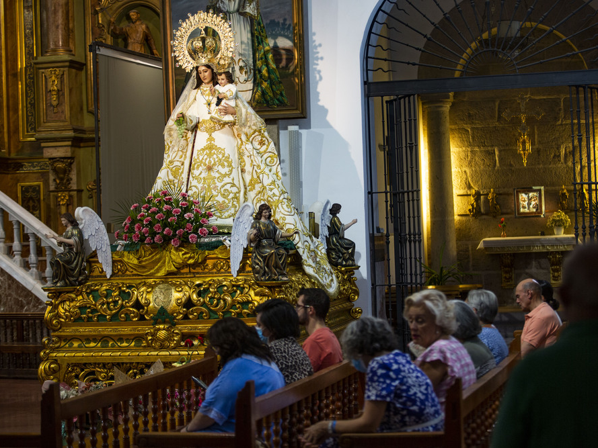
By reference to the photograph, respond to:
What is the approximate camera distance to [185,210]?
25.4ft

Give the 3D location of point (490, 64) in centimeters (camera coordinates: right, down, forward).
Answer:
(326, -272, 1430)

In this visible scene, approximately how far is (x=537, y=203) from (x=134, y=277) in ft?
27.6

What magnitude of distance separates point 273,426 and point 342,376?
87cm

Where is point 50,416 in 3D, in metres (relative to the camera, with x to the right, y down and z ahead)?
(-1.17, 0.91, 4.00)

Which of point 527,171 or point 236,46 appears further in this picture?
point 527,171

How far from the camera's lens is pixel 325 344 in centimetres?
527

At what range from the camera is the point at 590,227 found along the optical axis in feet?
29.7

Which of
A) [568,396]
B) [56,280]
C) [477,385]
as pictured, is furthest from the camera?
[56,280]

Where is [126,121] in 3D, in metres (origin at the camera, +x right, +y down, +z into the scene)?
(-2.33, -1.39, 11.46)

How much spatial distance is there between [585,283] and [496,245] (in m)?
11.8

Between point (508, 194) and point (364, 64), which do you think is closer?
point (364, 64)

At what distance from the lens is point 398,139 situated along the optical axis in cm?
976

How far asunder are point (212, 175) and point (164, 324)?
1603 millimetres

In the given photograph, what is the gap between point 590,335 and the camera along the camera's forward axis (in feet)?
6.46

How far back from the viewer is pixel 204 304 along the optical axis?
7.49 meters

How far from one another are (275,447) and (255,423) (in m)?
0.47

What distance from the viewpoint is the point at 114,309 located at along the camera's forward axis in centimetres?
762

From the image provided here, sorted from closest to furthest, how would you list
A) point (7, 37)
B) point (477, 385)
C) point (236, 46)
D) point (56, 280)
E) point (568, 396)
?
point (568, 396)
point (477, 385)
point (56, 280)
point (236, 46)
point (7, 37)

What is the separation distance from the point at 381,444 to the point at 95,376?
4.67 metres

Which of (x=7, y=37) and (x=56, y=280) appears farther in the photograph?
(x=7, y=37)

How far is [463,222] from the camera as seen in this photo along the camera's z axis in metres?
14.5

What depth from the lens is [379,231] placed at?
10589mm
